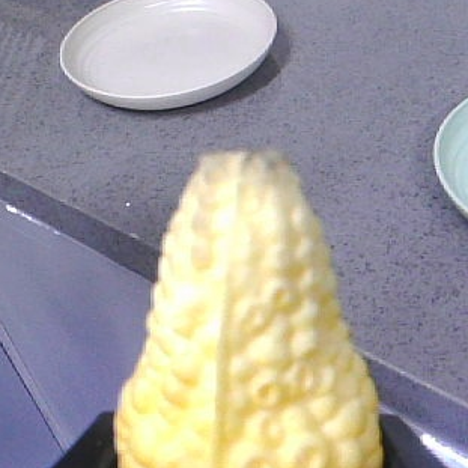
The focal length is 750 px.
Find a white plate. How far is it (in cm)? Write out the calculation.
Pixel: (170, 42)
Endpoints: (60, 69), (277, 25)
Size in the image = sqrt((277 - 60)^2 + (69 - 25)^2) = 221 px
Physical size ≈ 20.3 cm
Depth = focal length * physical size / size in the image = 750 * 20.3 / 221 = 68.9 cm
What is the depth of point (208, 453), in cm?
8.8
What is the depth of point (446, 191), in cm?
54.3
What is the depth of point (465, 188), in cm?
51.7
